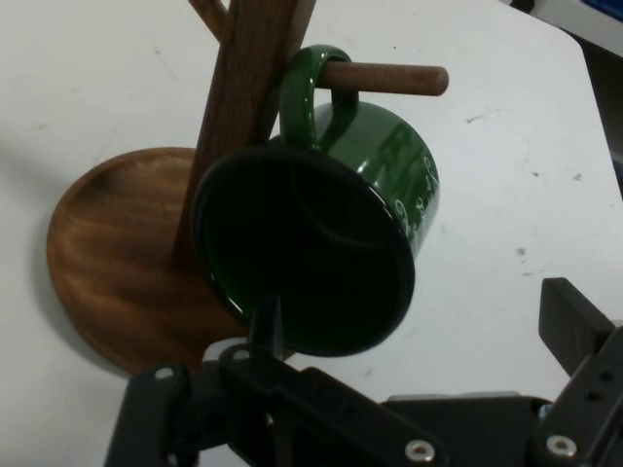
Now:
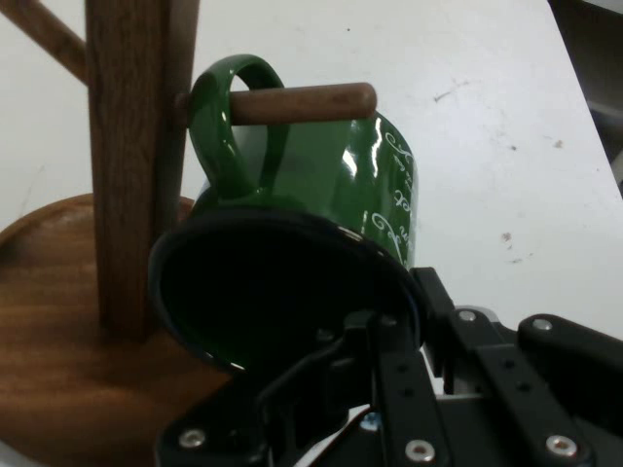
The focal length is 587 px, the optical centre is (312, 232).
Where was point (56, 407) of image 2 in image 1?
[131, 311]
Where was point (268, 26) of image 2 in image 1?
[327, 34]
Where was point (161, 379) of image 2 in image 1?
[216, 305]
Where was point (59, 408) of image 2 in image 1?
[133, 312]
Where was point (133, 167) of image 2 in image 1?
[240, 112]
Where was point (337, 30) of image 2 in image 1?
[388, 47]
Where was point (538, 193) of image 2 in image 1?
[553, 216]
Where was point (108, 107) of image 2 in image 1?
[234, 58]
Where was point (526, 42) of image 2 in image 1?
[557, 84]
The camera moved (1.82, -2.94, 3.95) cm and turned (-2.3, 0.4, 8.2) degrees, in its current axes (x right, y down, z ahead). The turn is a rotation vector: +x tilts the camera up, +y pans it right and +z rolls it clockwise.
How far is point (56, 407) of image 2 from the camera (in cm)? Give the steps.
Same point in image 1: (131, 311)
Lens distortion: small
Corrected for the turn = (131, 311) rotated by (2.3, -0.4, -8.2) degrees = (139, 313)
Parallax in y = 313 - 407 = -94 px
Pixels from centre = 313 - 232 = 81 px
Depth = (focal length · move down - pixels from centre · move ahead) / parallax = (587 · (-2.94) - 81 · 3.95) / (-94) = (-1725.78 - 319.95) / (-94) = -2045.73 / (-94) = 21.8 cm
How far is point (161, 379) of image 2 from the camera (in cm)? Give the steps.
Same point in image 1: (216, 305)
Lens distortion: small
Corrected for the turn = (216, 305) rotated by (2.3, -0.4, -8.2) degrees = (222, 294)
Parallax in y = 294 - 379 = -85 px
Pixels from centre = 294 - 232 = 62 px
Depth = (focal length · move down - pixels from centre · move ahead) / parallax = (587 · (-2.94) - 62 · 3.95) / (-85) = (-1725.78 - 244.9) / (-85) = -1970.68 / (-85) = 23.2 cm
